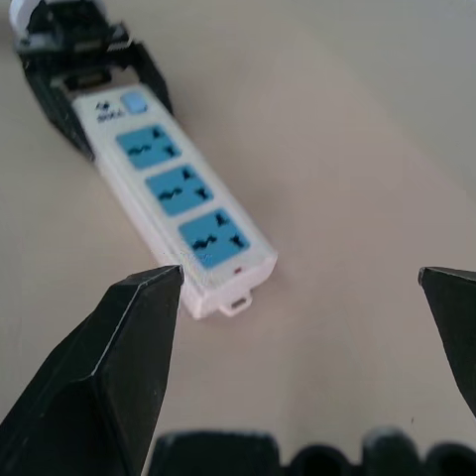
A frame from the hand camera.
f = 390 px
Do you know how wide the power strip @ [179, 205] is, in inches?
I'd estimate 2.4in.
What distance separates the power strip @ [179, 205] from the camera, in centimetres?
Somewhere near 24.4cm.
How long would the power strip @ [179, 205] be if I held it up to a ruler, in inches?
Roughly 7.3in at its longest.
